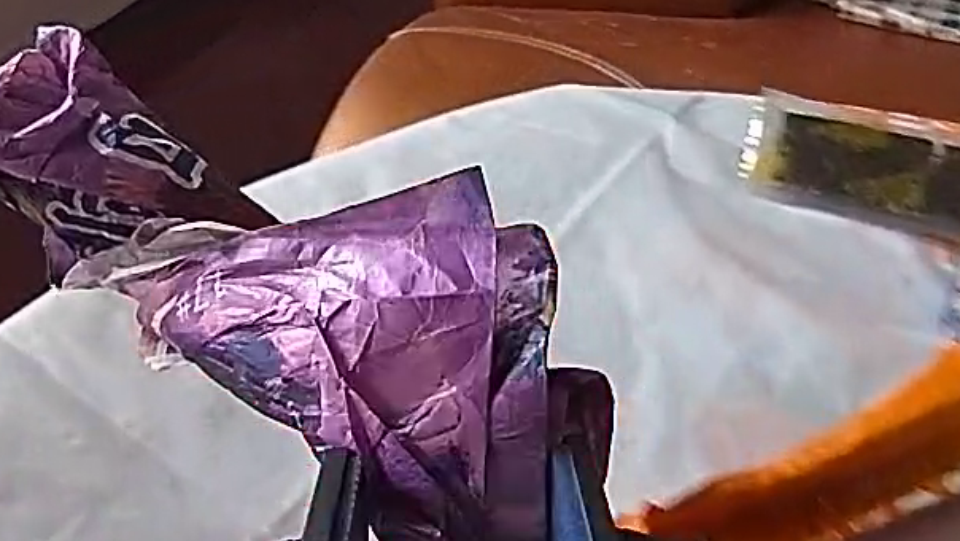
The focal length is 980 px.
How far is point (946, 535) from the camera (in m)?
0.233
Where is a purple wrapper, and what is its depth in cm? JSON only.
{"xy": [380, 326], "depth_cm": 12.5}
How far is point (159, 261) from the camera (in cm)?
15.1
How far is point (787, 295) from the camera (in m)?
0.323
